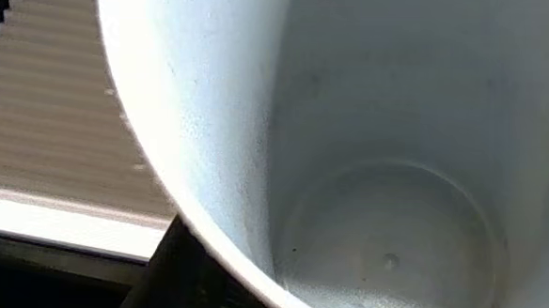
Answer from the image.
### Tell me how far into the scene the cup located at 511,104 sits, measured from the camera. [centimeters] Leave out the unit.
11.8

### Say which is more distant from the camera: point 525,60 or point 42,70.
point 42,70

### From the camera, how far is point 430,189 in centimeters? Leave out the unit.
15.3

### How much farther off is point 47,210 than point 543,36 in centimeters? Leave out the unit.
8.4

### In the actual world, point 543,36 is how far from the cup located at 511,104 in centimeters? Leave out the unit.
1.9

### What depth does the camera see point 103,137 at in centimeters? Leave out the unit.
19.3

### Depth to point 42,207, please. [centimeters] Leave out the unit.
18.6

